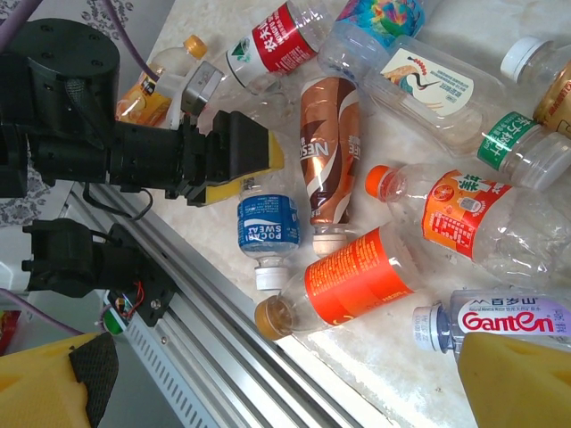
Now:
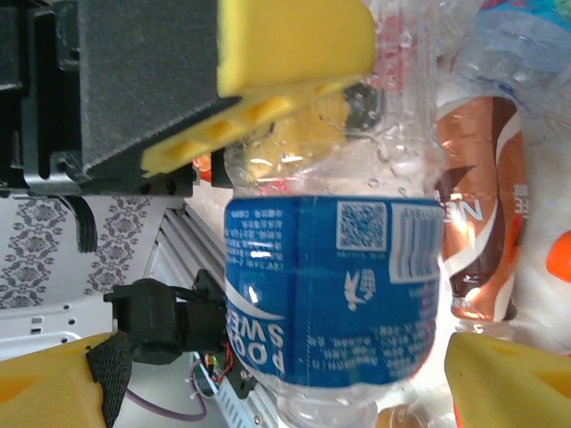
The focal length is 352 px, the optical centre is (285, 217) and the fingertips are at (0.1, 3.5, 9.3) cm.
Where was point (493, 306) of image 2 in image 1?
[333, 214]
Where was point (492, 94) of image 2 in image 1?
[339, 76]
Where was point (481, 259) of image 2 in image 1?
[327, 182]
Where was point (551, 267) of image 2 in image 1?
[368, 189]
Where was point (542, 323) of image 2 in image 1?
[364, 228]
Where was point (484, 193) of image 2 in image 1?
[330, 138]
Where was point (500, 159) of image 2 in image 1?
[341, 117]
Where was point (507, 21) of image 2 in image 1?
[347, 30]
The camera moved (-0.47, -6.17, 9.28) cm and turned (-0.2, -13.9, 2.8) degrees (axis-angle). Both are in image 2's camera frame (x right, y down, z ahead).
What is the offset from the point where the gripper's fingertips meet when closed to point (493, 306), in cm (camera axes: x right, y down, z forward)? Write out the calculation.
In image 1: (333, 214)
Lens distortion: small
Without the rotation = (333, 214) rotated by (0.2, 13.9, -2.8) degrees = (425, 208)
Parallax in y = 208 - 306 = -98 px
Pixels from centre = 208 - 217 = -9 px
Depth = (focal length * move down - pixels from centre * move ahead) / parallax = (352 * (-6.17) - (-9) * 9.28) / (-98) = (-2171.84 - (-83.52)) / (-98) = -2088.32 / (-98) = 21.3 cm
Right of the camera = (x - centre x) * depth / focal length = (493 - 285) * 21.3 / 352 = 12.6 cm
Down from the camera = (y - centre y) * depth / focal length = (306 - 217) * 21.3 / 352 = 5.4 cm
Offset = (right, down, depth) - fingertips = (12.6, 5.4, 21.3) - (0.1, 3.5, 9.3) = (12.5, 1.9, 12.0) cm
If I closed now, would that point be between the fingertips? no
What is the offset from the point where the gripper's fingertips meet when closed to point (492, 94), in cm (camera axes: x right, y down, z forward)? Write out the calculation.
In image 1: (339, 76)
Lens distortion: small
Without the rotation = (339, 76) rotated by (0.2, 13.9, -2.8) degrees = (424, 60)
Parallax in x = 424 - 492 = -68 px
Pixels from centre = 424 - 285 = 139 px
Depth = (focal length * move right - pixels from centre * move ahead) / parallax = (352 * (-0.47) - 139 * 9.28) / (-68) = (-165.44 - 1289.92) / (-68) = -1455.36 / (-68) = 21.4 cm
Right of the camera: about 12.7 cm
Down from the camera: about -7.7 cm
Offset = (right, down, depth) - fingertips = (12.7, -7.7, 21.4) - (0.1, 3.5, 9.3) = (12.6, -11.2, 12.1) cm
If I closed now, would that point be between the fingertips? no
